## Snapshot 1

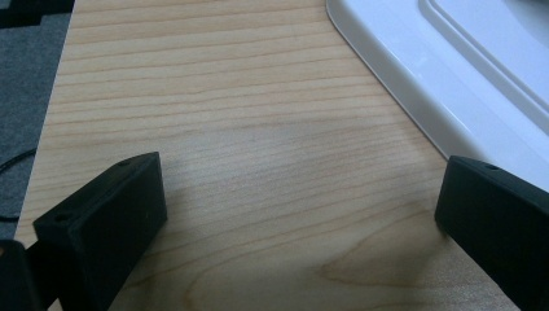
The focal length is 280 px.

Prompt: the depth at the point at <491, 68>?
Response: 0.117 meters

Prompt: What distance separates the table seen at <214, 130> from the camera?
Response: 0.112 meters

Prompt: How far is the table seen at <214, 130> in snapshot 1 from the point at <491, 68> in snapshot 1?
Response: 0.118 meters

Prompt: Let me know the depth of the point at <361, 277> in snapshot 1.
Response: 0.090 meters

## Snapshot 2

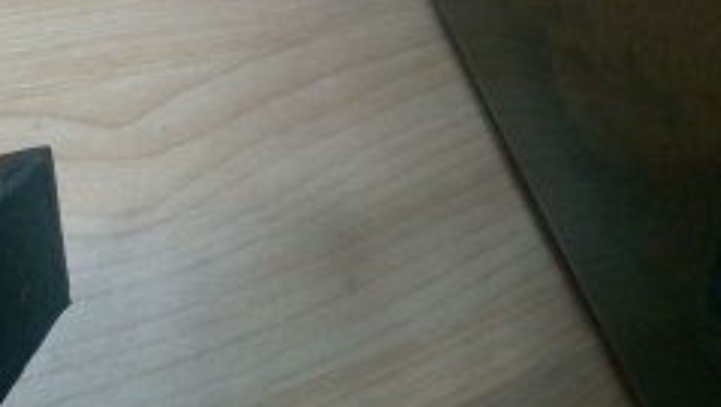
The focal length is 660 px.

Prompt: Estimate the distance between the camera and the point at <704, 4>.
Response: 0.092 meters

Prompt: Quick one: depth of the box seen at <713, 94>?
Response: 0.094 meters

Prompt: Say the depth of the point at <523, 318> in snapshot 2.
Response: 0.149 meters

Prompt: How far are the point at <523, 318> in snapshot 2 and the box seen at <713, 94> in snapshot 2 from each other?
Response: 0.070 meters

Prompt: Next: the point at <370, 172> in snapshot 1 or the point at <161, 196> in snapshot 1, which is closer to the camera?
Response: The point at <161, 196> in snapshot 1

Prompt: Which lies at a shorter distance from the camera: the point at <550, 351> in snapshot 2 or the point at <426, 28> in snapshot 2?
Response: The point at <550, 351> in snapshot 2

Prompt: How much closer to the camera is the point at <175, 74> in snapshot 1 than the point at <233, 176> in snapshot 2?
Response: 0.030 meters

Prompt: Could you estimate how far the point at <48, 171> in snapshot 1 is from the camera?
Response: 0.103 meters

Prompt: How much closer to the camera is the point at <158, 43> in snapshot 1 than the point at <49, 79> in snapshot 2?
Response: 0.026 meters

